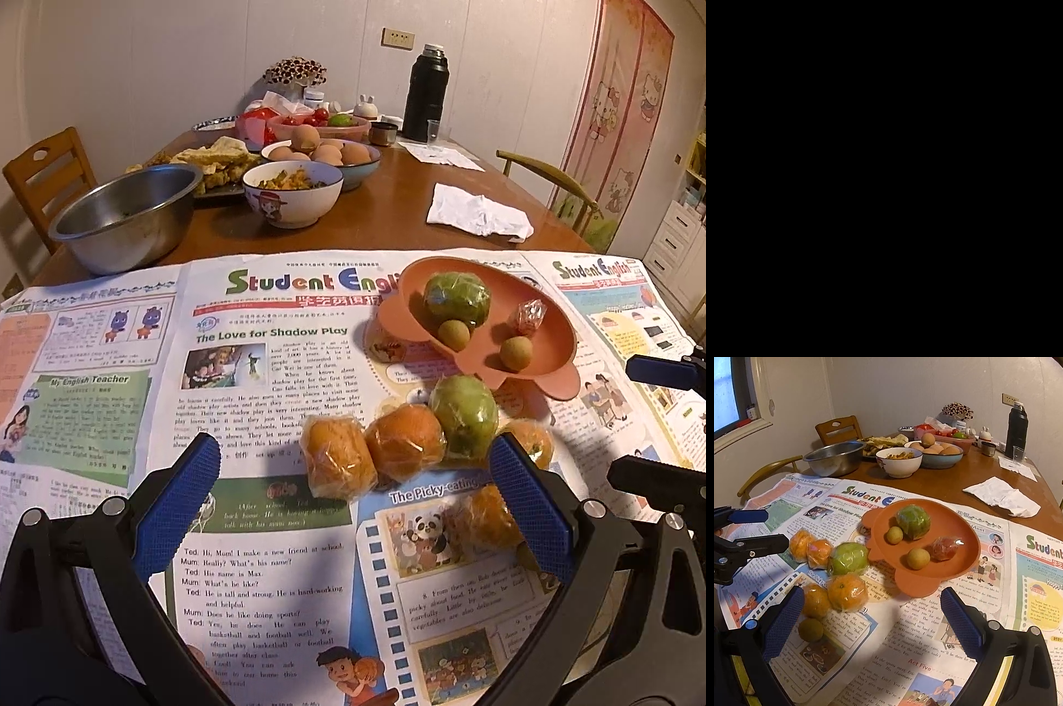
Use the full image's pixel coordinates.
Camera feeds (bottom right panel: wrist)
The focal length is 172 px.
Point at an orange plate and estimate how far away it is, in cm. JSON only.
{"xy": [958, 525], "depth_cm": 22.6}
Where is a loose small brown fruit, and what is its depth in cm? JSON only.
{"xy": [810, 630], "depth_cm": 14.1}
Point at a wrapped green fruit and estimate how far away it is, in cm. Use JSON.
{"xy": [912, 522], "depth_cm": 21.4}
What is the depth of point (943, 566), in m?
0.197
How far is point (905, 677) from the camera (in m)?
0.117
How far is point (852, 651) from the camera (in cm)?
14.2
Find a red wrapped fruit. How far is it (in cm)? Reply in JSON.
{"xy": [944, 548], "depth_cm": 18.6}
